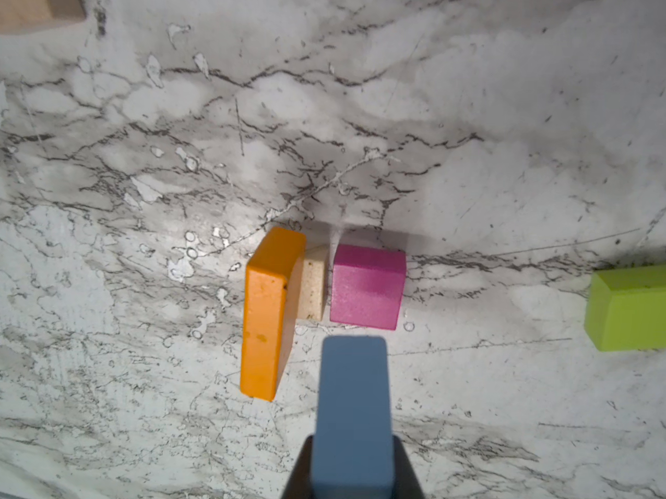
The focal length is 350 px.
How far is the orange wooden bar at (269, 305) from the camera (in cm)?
12.8
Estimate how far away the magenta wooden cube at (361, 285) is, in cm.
14.1
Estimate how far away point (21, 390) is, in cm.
22.4
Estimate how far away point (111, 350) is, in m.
0.199
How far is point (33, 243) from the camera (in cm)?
17.0
